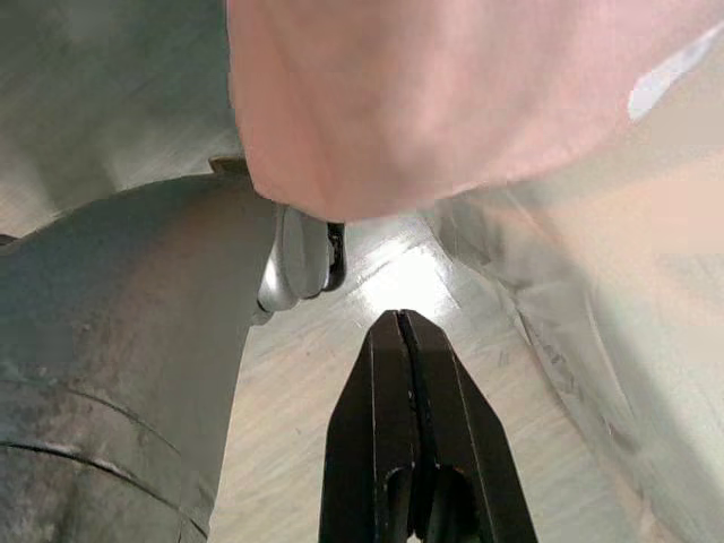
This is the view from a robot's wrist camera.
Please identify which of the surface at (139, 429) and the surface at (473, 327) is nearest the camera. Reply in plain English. Between the surface at (139, 429) and the surface at (473, 327), the one more in the foreground is the surface at (139, 429).
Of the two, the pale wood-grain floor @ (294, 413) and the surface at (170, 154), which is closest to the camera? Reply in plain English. Of the pale wood-grain floor @ (294, 413) and the surface at (170, 154), the camera is closer to the surface at (170, 154).
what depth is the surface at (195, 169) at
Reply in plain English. From where the picture was taken, the surface at (195, 169) is about 580 millimeters away.
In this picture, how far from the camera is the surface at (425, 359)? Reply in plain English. In this image, the depth of the surface at (425, 359) is roughly 85 millimeters.
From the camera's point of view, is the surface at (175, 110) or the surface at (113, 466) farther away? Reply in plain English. Looking at the surface at (113, 466) and the surface at (175, 110), the one further back is the surface at (175, 110).
